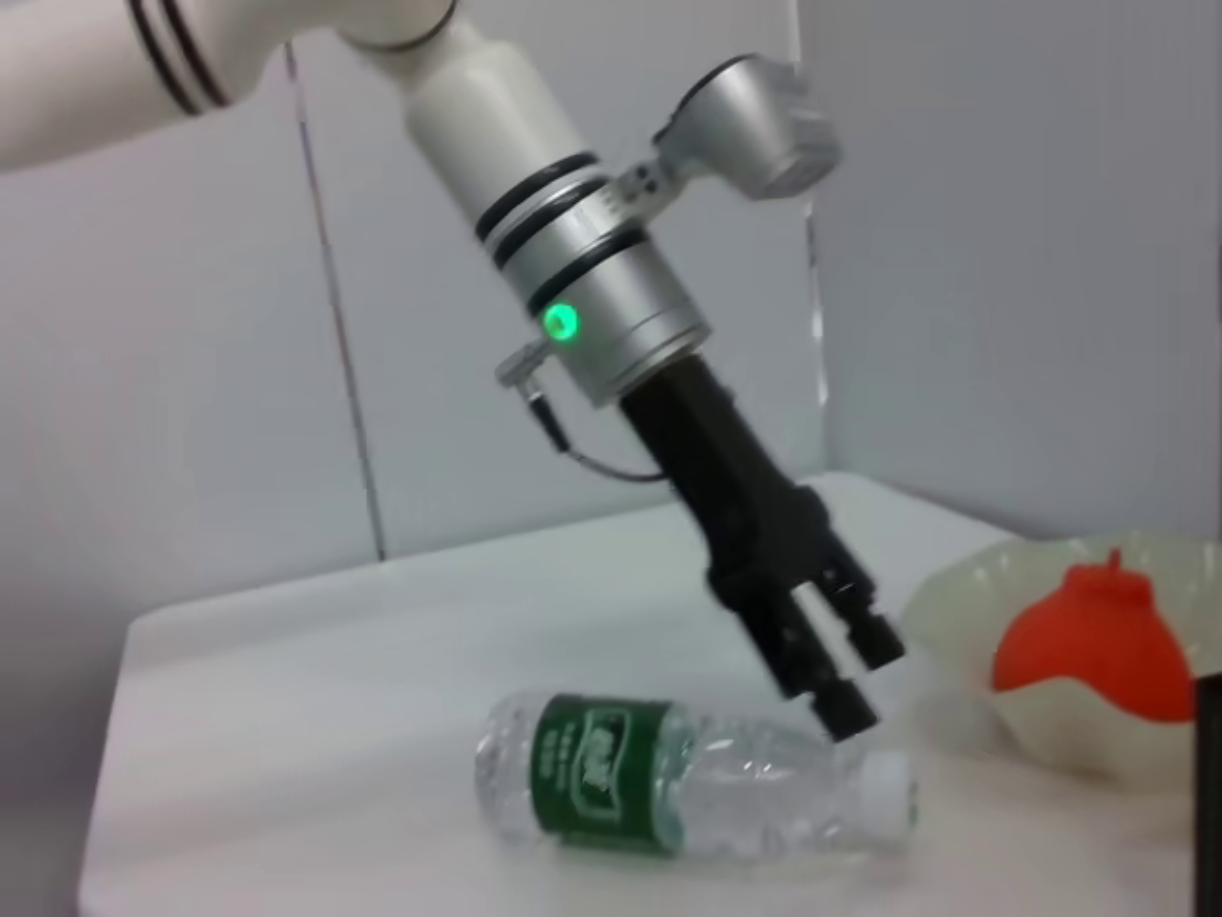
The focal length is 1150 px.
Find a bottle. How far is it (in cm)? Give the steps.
Pixel: (592, 772)
Edges: (475, 763), (915, 799)
Size in pixels = sqrt((915 - 475)**2 + (799 - 763)**2) = 441 px
True size ~ 17.9 cm
Distance = focal length * true size / size in pixels = 1150 * 17.9 / 441 = 46.7 cm
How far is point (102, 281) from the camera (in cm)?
81.2
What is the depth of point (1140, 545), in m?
0.625
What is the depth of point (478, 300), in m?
0.898
